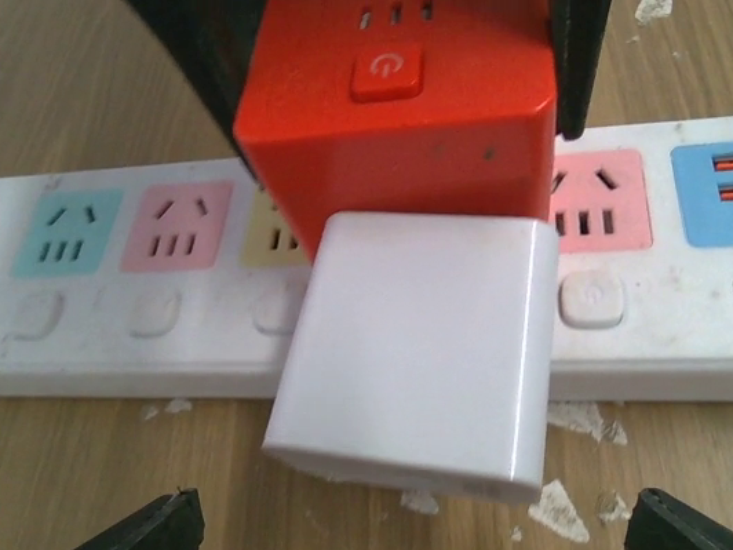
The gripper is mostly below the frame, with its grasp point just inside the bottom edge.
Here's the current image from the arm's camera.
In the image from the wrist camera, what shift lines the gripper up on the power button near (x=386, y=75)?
left: 4 mm and up: 72 mm
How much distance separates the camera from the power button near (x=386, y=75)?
97 mm
